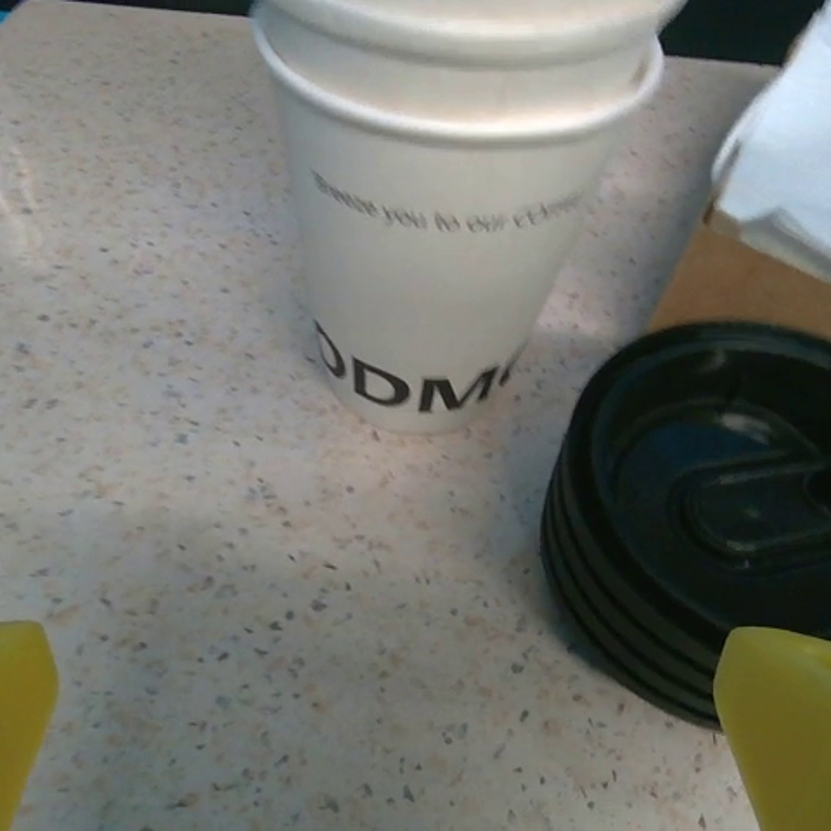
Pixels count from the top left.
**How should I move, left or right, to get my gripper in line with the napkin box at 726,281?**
right

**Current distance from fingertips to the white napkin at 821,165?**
10.3 inches

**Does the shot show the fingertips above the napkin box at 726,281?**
no

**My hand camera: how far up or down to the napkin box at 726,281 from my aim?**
0.8 inches up

